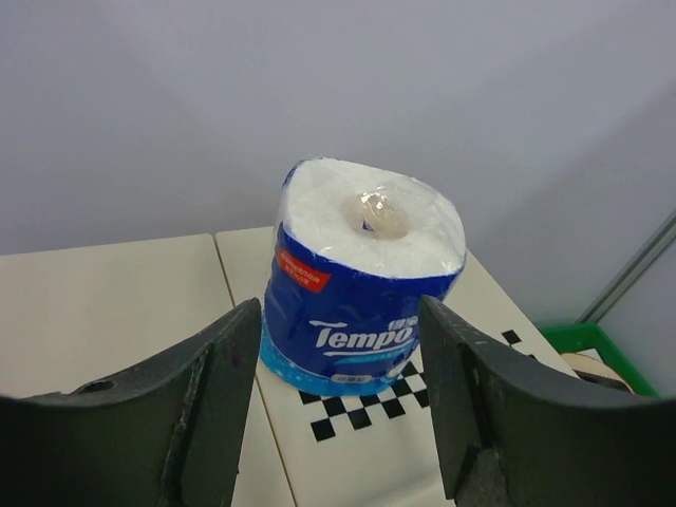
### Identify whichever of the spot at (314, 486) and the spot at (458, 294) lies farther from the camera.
The spot at (458, 294).

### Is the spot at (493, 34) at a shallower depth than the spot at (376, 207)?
No.

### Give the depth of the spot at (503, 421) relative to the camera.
Approximately 7 centimeters.

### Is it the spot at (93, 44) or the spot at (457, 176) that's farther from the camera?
The spot at (457, 176).

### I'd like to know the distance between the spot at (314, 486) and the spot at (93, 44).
Approximately 42 centimeters.

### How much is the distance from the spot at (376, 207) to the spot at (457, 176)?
Approximately 40 centimeters.

